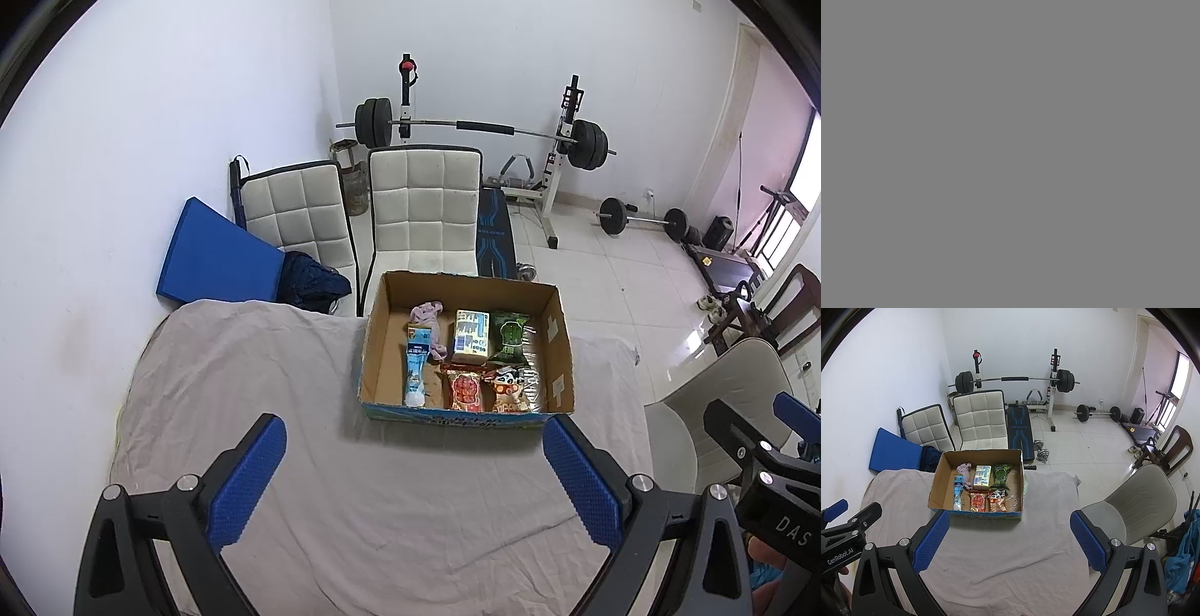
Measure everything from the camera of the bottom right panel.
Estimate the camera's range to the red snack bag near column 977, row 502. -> 53cm
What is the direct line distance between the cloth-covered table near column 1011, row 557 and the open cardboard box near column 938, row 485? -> 38cm
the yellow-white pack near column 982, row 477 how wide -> 6cm
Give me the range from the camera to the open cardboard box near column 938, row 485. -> 53cm
